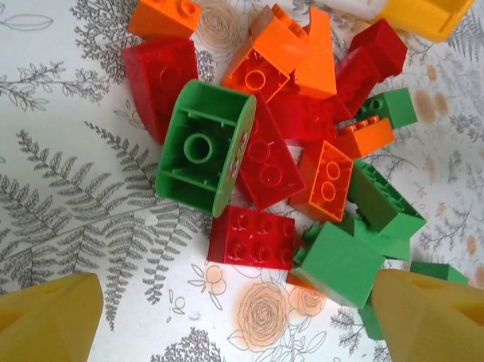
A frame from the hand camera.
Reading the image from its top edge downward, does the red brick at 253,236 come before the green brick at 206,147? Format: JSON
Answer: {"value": "no"}
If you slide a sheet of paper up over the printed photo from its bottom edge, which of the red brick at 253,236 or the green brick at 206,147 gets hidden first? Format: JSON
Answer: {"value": "the red brick"}
